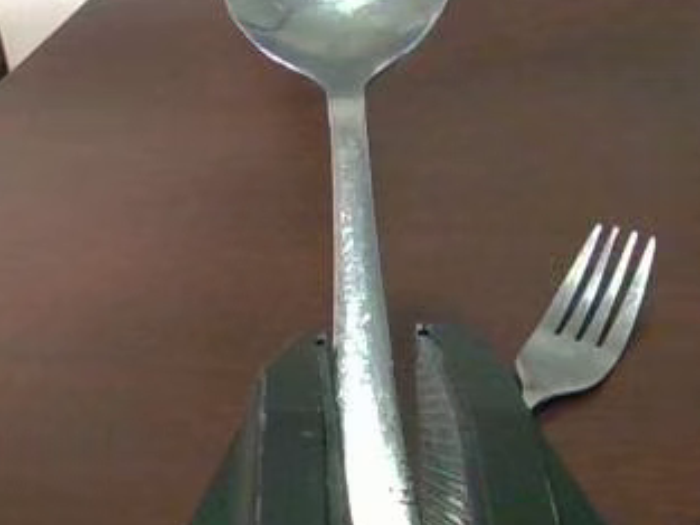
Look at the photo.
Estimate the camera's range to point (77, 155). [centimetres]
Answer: It's about 38 cm away.
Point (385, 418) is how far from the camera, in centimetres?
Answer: I'd say 9 cm.
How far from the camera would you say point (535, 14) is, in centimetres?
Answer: Roughly 39 cm.
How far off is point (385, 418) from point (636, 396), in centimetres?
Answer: Best guess: 14 cm.
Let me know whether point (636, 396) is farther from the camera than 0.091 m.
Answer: Yes
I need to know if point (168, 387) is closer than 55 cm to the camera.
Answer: Yes
